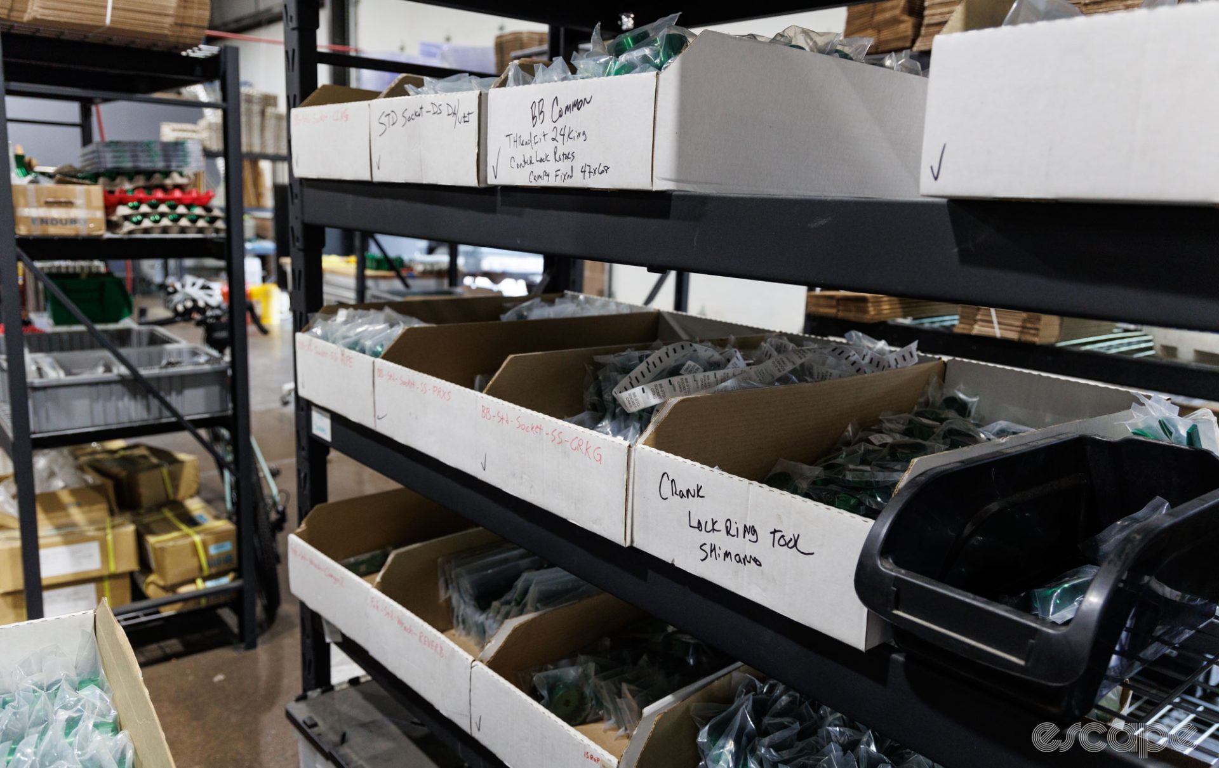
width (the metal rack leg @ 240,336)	4.2 cm
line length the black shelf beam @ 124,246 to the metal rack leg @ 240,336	41.7 cm
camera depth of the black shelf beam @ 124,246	346.6 cm
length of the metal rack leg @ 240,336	172.9 cm
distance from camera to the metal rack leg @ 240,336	348.3 cm
